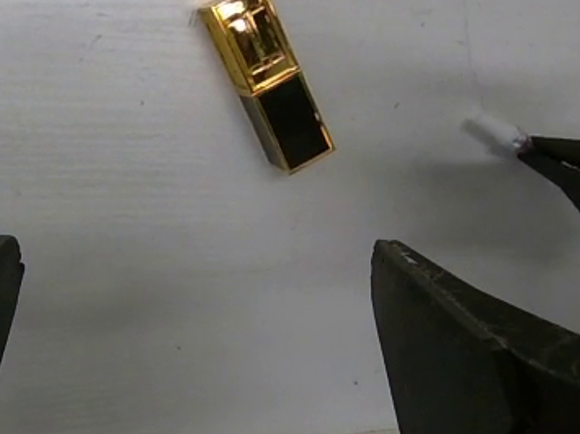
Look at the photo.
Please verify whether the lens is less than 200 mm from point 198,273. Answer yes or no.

No.

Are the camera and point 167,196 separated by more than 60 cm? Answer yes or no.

No.

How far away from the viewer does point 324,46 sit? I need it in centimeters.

Roughly 27 cm.

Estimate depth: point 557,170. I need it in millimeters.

Roughly 284 mm.

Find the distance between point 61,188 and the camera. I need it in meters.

Roughly 0.25 m.

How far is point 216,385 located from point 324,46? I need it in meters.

Roughly 0.16 m.

